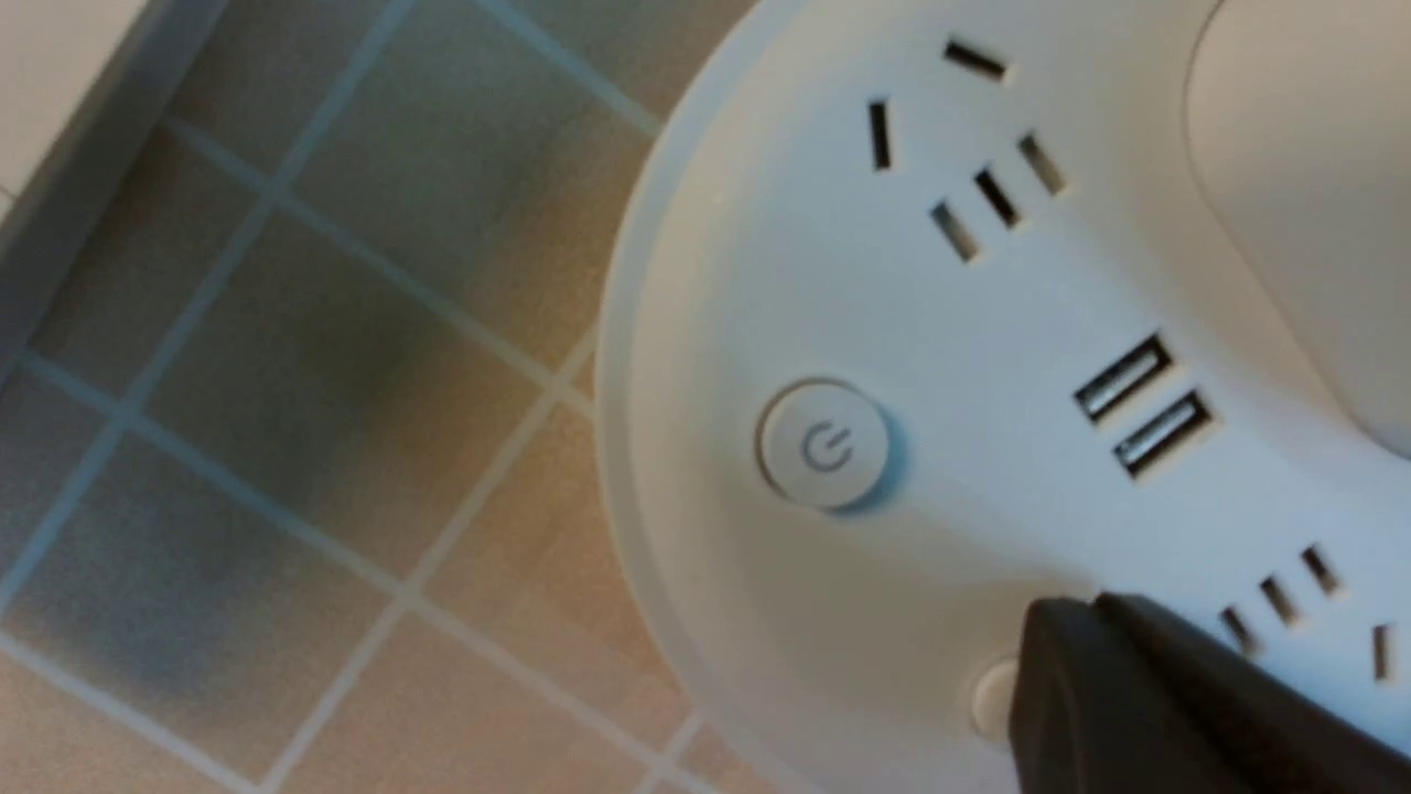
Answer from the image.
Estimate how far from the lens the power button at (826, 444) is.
11.8 cm.
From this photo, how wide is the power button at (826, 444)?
1.6 cm.
